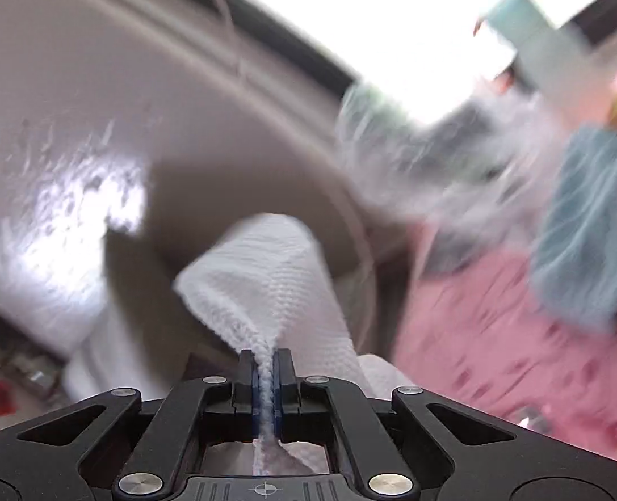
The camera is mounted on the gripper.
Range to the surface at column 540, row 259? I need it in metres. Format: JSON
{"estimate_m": 0.238}
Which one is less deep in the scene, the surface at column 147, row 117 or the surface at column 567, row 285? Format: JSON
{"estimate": "surface at column 567, row 285"}
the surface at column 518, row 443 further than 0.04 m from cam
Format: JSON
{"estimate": true}
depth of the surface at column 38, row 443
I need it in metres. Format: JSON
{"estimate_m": 0.058}
